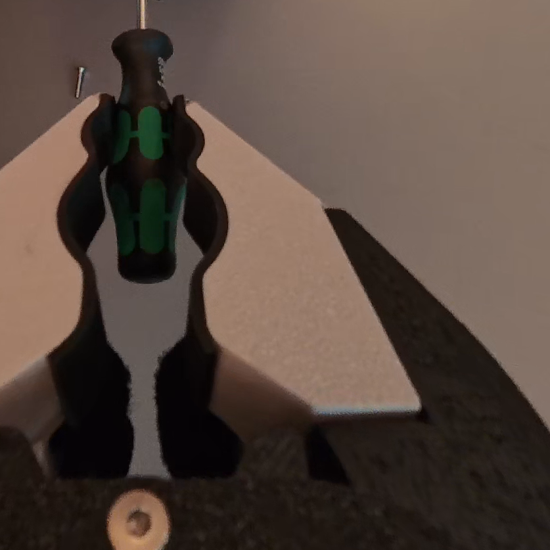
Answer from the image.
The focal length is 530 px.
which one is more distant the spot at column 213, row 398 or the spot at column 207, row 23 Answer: The spot at column 207, row 23.
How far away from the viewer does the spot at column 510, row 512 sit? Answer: 68 mm.
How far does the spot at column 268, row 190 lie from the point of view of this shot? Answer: 100 mm.
